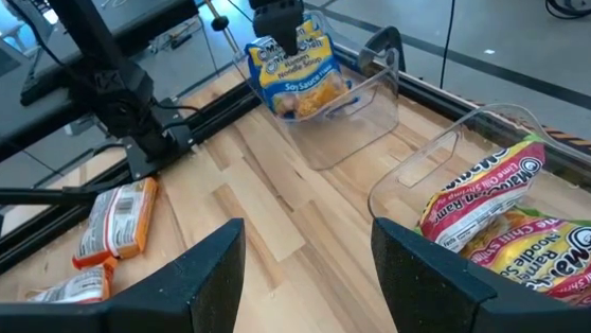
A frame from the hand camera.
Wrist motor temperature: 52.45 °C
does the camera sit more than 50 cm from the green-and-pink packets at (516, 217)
Nope
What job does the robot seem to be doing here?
Sorting food packets into clear bins
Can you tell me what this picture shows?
Robot grippers are working over a wooden table where colourful food packets sit in clear plastic bins and a couple of orange and white packets lie on the left.
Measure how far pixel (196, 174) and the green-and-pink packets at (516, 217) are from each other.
Roughly 44.7 cm in a straight line.
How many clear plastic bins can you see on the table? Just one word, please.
Two
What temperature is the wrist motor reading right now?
The wrist motor is reading 52.45 °C.
